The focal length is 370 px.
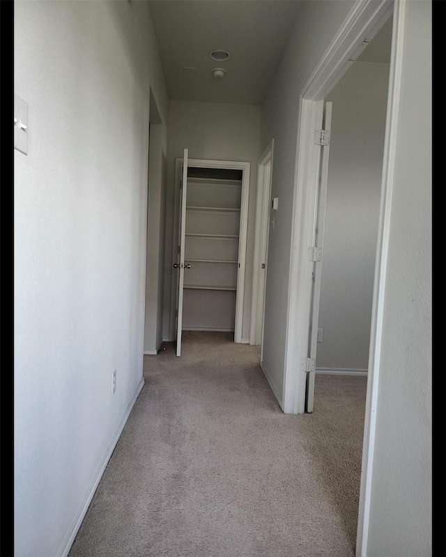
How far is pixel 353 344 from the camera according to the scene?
339 cm

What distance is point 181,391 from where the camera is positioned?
2.83 m

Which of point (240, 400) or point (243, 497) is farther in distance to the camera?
point (240, 400)

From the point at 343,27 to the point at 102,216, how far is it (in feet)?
4.55

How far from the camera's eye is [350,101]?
3.18m

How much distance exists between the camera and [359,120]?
3.20m

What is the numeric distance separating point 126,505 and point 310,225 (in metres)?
1.86

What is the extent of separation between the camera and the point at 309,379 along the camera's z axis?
255 centimetres

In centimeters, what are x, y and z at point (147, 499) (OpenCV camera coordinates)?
(-33, 96, 159)

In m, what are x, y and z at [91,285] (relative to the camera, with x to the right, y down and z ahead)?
(-0.54, 0.03, 1.51)

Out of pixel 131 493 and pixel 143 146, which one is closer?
pixel 131 493

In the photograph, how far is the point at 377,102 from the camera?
3.18m

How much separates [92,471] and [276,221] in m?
2.27

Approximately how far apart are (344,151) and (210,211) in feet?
6.83

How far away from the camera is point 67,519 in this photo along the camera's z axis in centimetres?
130

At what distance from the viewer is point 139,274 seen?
255 centimetres

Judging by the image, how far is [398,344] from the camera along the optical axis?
3.71 feet

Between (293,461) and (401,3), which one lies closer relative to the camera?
(401,3)

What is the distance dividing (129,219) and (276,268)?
4.40 feet

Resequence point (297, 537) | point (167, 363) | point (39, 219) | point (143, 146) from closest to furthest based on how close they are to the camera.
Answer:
1. point (39, 219)
2. point (297, 537)
3. point (143, 146)
4. point (167, 363)

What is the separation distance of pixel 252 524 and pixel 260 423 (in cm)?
91

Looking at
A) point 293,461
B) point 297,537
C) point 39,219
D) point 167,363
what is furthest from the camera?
point 167,363

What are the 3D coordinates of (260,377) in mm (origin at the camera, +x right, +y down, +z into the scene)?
(331, 878, 3254)
